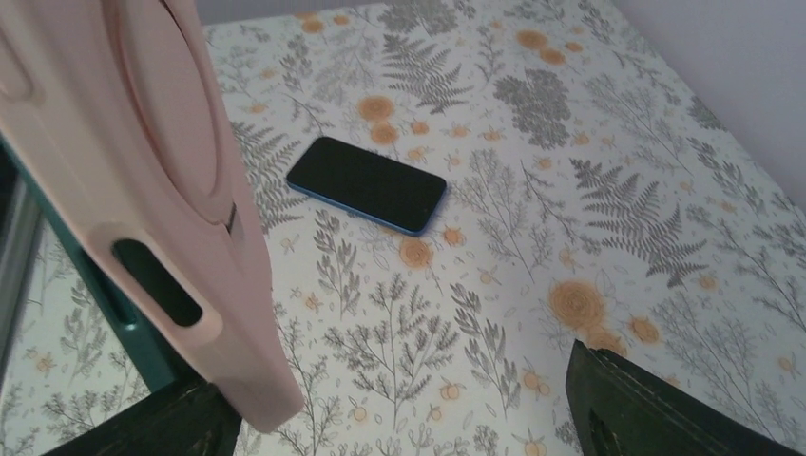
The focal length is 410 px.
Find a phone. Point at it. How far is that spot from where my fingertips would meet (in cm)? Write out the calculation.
Where the fingertips would meet: pixel (413, 376), depth ≈ 9.5 cm
Phone: pixel (351, 178), depth ≈ 39.4 cm
Ahead = object depth − fingertip depth = 39.4 − 9.5 = 29.9 cm
Right of the fingertips ≈ -5.4 cm
Down from the fingertips ≈ -8.6 cm
Distance = √(ahead² + right² + down²) = √(29.9² + (-5.4)² + (-8.6)²) = 31.6 cm
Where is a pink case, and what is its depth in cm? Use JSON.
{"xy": [116, 123], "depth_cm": 6.1}
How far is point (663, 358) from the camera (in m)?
0.319
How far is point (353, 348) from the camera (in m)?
0.319
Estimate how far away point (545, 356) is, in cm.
31.8
